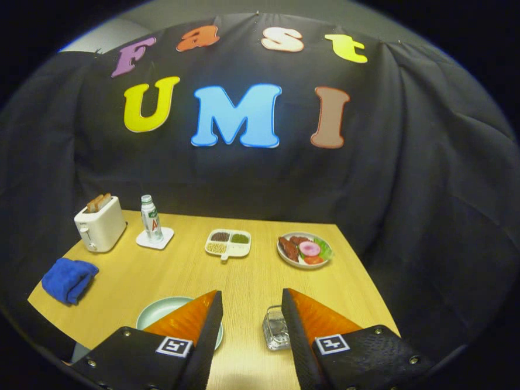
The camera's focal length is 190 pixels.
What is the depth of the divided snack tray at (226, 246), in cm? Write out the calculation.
True size ≈ 16.5 cm
Edge pixels: (205, 242), (250, 247)
Size in pixels = sqrt((250 - 205)^2 + (247 - 242)^2) = 45 px
Depth = focal length * true size / size in pixels = 190 * 16.5 / 45 = 69.7 cm
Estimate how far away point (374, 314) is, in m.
0.38
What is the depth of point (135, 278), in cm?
49.1
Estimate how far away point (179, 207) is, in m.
0.88
